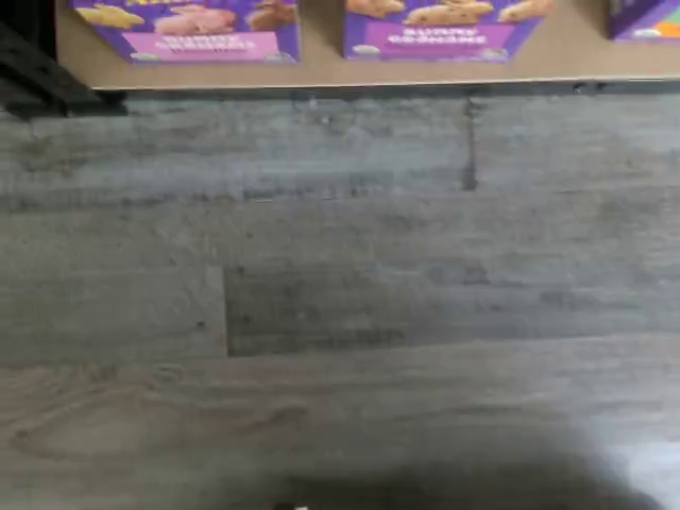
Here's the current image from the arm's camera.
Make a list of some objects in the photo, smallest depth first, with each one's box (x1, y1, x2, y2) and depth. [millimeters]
purple snack box: [70, 0, 300, 64], 438 mm
purple snack box: [344, 0, 552, 63], 463 mm

